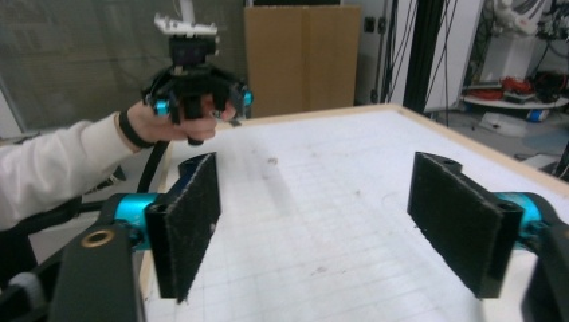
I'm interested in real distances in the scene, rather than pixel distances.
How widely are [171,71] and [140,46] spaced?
2.407 metres

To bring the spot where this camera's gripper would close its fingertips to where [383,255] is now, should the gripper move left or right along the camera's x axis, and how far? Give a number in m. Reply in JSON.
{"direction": "right", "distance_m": 0.091}

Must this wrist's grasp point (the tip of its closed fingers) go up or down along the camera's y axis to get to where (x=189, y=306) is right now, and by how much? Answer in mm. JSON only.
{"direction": "down", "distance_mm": 121}

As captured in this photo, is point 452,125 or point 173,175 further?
point 452,125

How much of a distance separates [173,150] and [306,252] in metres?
0.352

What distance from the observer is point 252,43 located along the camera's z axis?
1.810 m

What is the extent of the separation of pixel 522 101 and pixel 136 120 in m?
2.892

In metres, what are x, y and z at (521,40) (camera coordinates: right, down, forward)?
(1.927, -0.973, 2.357)

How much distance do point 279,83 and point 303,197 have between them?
163.9 cm

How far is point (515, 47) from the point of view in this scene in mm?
2379

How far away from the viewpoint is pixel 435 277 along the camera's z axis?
270 mm

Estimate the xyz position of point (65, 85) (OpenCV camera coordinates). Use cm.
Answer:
(-178.3, -61.1, 234.8)

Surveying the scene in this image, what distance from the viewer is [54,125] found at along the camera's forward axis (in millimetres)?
2444

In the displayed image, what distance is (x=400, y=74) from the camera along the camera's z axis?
1472mm

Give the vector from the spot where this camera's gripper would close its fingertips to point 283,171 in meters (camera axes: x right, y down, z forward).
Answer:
(-0.010, 0.010, 0.345)

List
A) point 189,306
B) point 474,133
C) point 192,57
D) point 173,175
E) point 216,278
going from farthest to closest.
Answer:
1. point 474,133
2. point 173,175
3. point 192,57
4. point 216,278
5. point 189,306

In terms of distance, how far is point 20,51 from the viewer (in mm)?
2189

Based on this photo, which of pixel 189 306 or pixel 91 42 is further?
pixel 91 42

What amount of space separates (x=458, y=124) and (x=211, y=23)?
2169 millimetres

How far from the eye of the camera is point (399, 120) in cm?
64.3

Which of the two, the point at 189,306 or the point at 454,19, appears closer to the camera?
the point at 189,306

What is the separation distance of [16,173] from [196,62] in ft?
0.995

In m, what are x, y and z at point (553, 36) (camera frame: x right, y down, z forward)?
(2.061, -0.947, 2.228)

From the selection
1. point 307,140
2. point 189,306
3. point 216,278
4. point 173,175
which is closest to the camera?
point 189,306

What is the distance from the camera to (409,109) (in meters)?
1.457

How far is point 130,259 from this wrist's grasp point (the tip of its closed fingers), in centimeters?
6.9

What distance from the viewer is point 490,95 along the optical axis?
2444 mm
